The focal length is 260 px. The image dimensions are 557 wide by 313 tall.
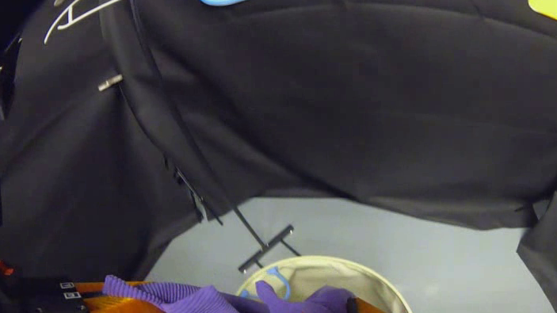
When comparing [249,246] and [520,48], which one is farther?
[249,246]

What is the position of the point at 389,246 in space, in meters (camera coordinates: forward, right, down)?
(0.789, 0.389, 0.363)

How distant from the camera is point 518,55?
386 mm

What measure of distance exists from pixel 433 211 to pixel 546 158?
0.530 meters

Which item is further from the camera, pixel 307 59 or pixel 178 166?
pixel 178 166

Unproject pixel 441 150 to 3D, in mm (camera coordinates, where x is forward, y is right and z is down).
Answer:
(699, 522, -39)

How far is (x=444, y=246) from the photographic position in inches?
27.34

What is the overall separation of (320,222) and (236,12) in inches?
36.30

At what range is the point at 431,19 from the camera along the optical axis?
1.472 ft

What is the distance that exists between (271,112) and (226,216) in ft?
2.290

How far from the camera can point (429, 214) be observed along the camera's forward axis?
0.822 m

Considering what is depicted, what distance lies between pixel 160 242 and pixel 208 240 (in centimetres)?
30.7

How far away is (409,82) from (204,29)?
0.650m

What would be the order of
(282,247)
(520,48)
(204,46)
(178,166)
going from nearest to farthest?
(520,48) → (204,46) → (282,247) → (178,166)

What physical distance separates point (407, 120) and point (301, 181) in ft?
1.797

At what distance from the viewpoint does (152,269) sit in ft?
3.788

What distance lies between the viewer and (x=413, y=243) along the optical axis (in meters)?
0.756

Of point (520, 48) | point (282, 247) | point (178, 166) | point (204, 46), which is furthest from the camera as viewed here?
point (178, 166)

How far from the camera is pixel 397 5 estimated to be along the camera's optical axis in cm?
46.3

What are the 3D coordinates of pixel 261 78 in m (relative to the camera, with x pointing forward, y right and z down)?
(0.768, -0.063, -0.279)

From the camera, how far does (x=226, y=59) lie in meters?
0.758

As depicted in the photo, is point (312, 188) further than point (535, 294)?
Yes

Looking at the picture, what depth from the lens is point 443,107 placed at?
604 mm
